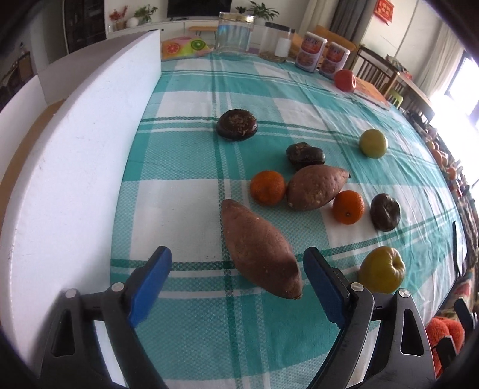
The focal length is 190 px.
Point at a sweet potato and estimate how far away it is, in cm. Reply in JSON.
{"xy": [262, 254], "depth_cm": 11.0}
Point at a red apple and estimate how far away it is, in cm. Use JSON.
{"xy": [345, 79], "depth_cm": 35.1}
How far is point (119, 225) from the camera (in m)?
0.135
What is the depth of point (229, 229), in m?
0.126
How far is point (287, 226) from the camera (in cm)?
16.1
